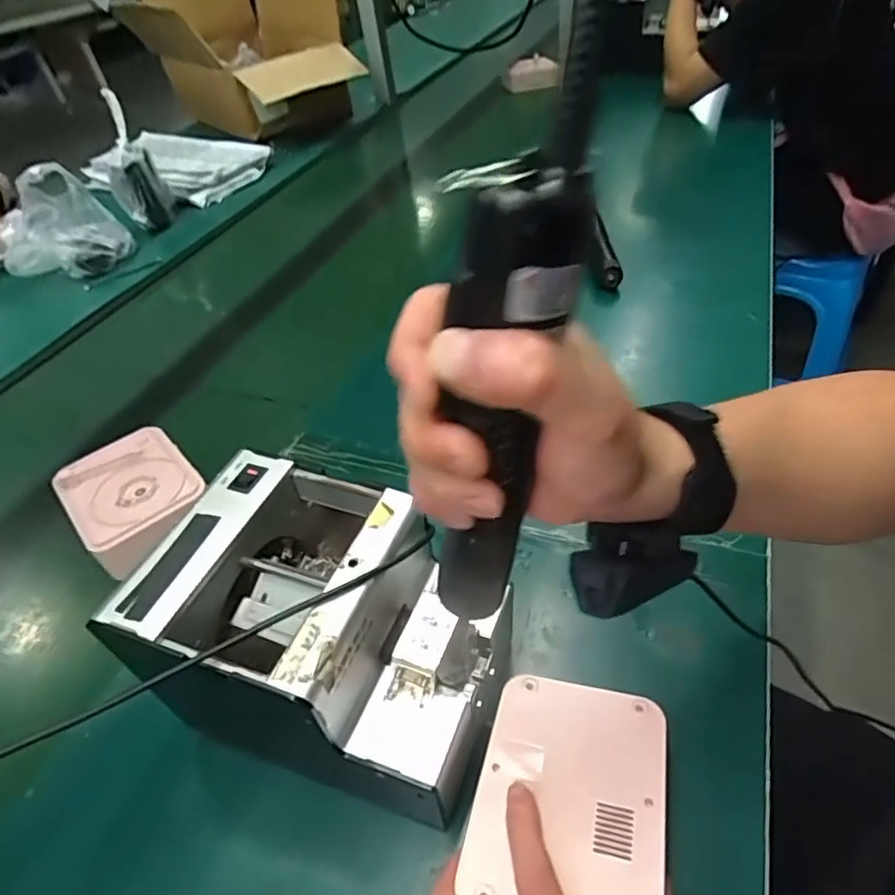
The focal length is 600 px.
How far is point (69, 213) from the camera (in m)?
0.816
